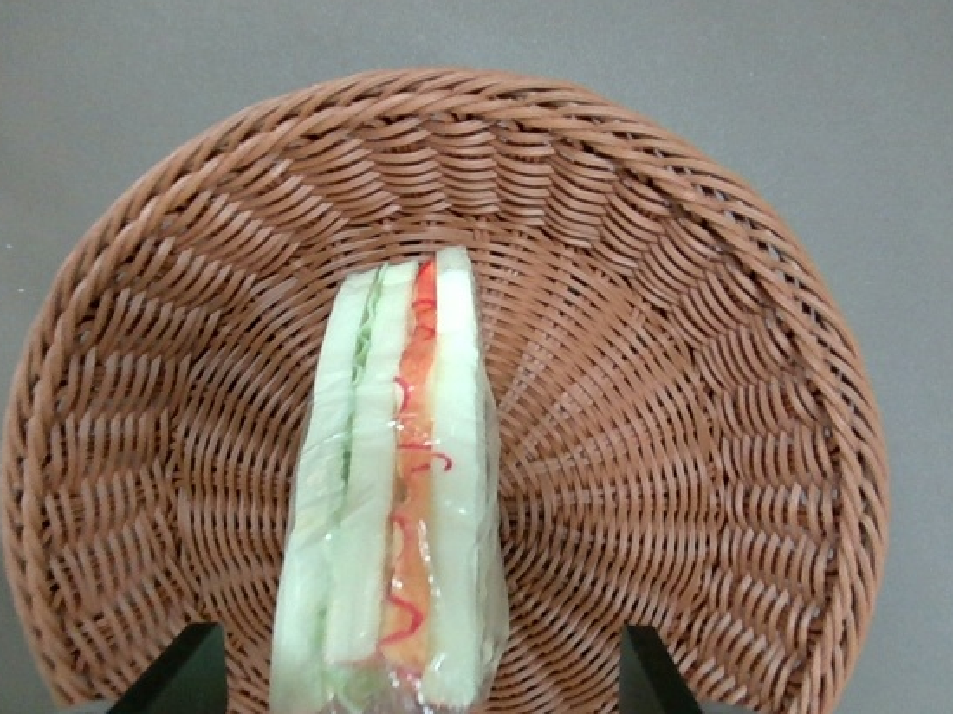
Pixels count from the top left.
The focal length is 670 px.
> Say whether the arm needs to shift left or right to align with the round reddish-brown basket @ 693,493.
Hmm, right.
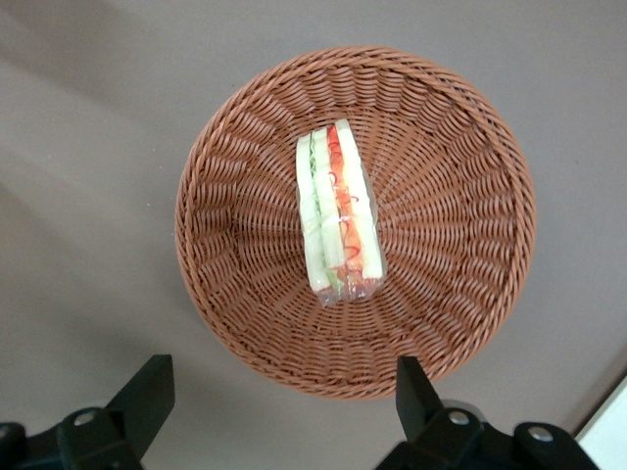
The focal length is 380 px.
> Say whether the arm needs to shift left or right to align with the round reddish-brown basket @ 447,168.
Hmm, right.
